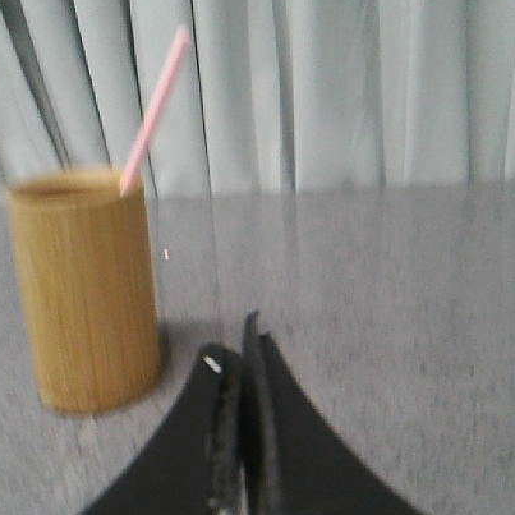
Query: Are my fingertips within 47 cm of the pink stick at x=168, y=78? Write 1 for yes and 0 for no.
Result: 1
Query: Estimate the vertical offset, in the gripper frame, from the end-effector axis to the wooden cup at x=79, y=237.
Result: 6.2 cm down
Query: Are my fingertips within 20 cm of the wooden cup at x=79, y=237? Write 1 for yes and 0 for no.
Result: 0
